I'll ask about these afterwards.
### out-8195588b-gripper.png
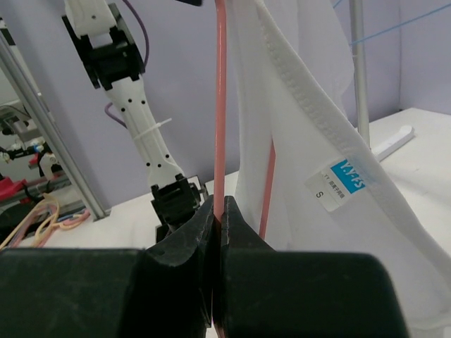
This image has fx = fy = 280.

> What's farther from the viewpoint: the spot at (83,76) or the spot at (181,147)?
The spot at (181,147).
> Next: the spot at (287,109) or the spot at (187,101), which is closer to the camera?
The spot at (287,109).
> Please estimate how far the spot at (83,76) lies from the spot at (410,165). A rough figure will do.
79 centimetres.
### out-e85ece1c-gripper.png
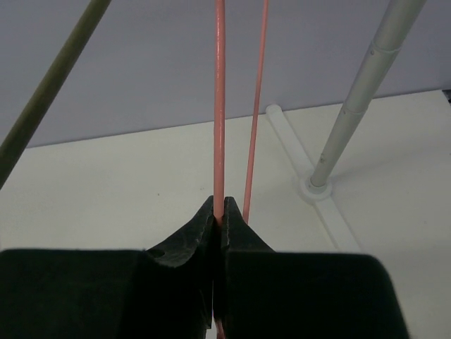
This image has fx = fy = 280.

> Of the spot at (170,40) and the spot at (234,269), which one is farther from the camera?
The spot at (170,40).
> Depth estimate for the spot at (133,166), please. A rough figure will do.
55 centimetres.
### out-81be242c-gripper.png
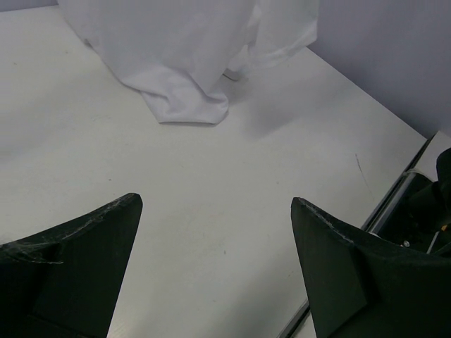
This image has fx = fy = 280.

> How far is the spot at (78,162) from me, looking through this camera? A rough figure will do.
37 centimetres.
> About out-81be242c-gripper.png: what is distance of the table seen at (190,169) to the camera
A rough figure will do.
41 centimetres.
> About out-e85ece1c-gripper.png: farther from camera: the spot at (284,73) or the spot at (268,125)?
The spot at (268,125).
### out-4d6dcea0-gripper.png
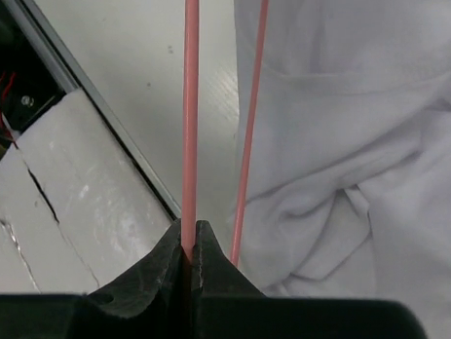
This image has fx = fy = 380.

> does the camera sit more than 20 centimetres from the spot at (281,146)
Yes.
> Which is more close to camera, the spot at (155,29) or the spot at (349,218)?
The spot at (349,218).
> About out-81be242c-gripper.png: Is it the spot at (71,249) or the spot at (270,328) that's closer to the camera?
The spot at (71,249).
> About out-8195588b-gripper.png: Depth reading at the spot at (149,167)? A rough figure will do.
48 centimetres.
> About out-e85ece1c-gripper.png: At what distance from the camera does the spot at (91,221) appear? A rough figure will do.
51 centimetres.
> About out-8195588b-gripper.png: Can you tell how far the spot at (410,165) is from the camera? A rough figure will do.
60 centimetres.
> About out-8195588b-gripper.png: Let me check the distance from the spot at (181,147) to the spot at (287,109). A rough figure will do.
66 centimetres.
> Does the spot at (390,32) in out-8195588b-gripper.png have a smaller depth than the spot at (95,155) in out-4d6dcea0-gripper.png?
No.
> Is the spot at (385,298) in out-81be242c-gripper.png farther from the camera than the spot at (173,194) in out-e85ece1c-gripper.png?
No.
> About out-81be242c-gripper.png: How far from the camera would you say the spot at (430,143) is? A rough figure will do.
60 centimetres.
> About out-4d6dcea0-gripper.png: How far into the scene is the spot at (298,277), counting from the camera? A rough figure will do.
30 centimetres.
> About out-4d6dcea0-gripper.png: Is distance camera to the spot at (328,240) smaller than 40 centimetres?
Yes.
